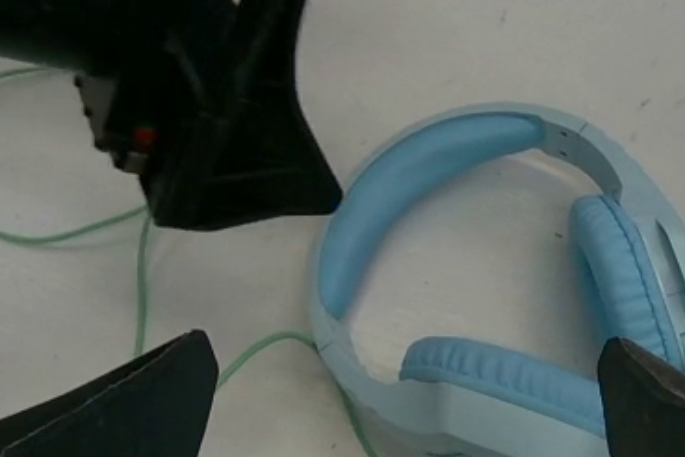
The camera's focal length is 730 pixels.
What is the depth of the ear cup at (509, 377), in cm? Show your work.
Actual size ≈ 2.1 cm
Edges: (503, 400), (516, 352)
Size in pixels = √((516 - 503)² + (400 - 352)²) = 50 px
Distance from the camera = focal length · actual size / size in pixels = 730 · 2.1 / 50 = 30.7 cm
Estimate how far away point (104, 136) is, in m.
0.244
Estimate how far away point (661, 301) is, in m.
0.317
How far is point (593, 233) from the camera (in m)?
0.339
